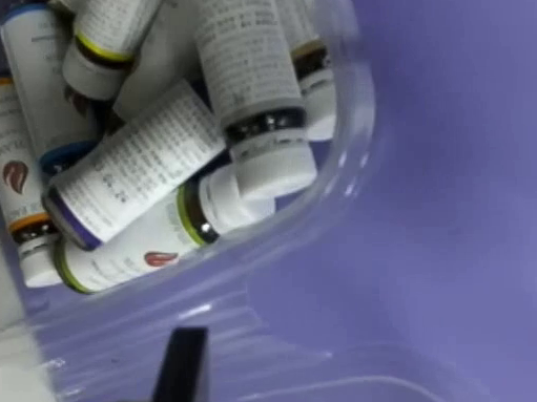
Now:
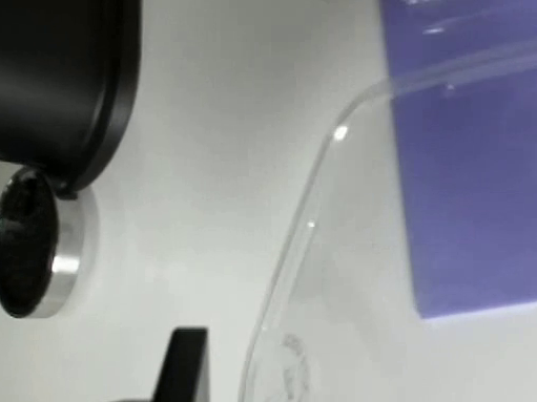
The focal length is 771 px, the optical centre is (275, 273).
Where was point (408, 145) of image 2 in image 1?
out of view
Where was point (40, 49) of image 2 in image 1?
out of view
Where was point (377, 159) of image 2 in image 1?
out of view
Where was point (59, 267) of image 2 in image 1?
out of view
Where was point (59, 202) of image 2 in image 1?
out of view
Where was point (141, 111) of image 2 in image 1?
out of view
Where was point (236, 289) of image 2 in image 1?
out of view
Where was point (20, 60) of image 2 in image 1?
out of view
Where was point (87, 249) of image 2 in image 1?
out of view
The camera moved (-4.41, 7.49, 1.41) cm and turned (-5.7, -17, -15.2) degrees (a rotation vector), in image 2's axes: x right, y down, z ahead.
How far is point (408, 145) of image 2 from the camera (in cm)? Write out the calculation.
In image 1: out of view, so can't triangulate
Depth by eye ≈ 29.6 cm
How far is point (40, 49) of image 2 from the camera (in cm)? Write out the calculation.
In image 1: out of view, so can't triangulate
Depth by eye ≈ 41.9 cm
